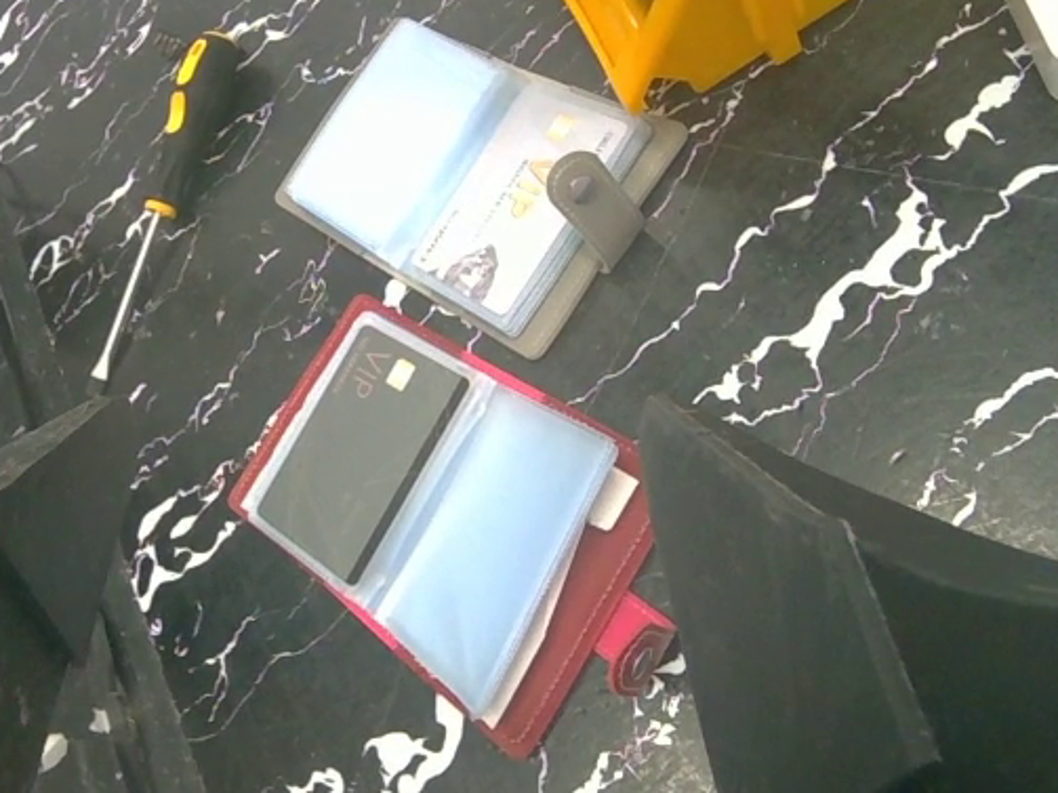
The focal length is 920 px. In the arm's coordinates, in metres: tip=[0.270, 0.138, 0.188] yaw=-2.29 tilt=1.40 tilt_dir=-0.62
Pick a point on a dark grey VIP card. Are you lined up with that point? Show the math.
Dark grey VIP card: at (331, 503)
Spot straight below the gripper: (655, 586)
Offset right in the image ≈ -0.113 m
Offset up in the image ≈ 0.041 m
Image right, in the arm's axes = (cos(yaw), sin(yaw)) = (cos(-2.29), sin(-2.29)) = (-0.659, -0.752)
Image up, in the arm's axes = (-sin(yaw), cos(yaw)) = (0.752, -0.659)
Move = offset right * image right + offset up * image up = -0.113 * (-0.659, -0.752) + 0.041 * (0.752, -0.659) = (0.105, 0.058) m
New position = tip + move = (0.270, 0.138) + (0.105, 0.058) = (0.375, 0.196) m
Distance to move = sqrt(0.105^2 + 0.058^2) = 0.120 m
Lined up (within 0.02 m)? 0.120 >= 0.02, so no
